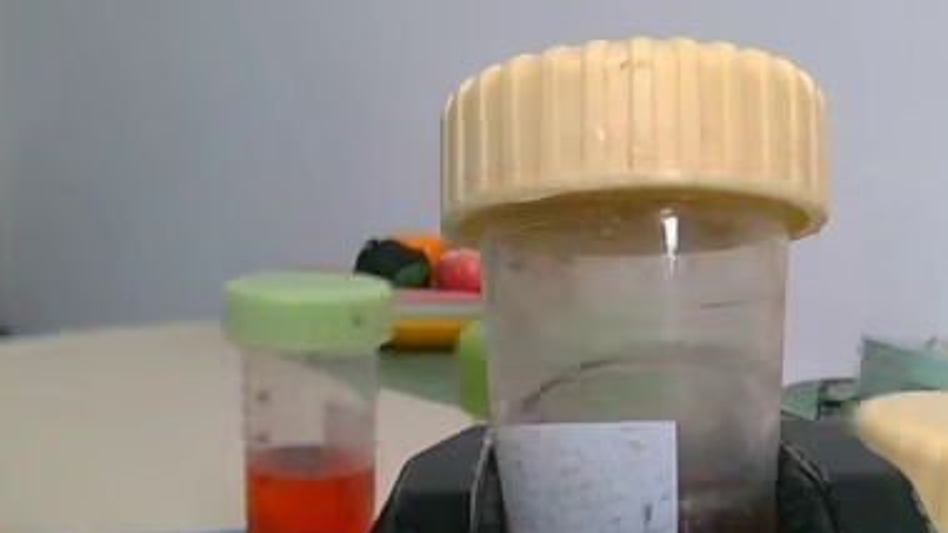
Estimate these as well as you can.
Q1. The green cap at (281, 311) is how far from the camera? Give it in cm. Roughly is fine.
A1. Maybe 21cm.

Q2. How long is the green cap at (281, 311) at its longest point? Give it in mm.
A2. Looks like 36mm.

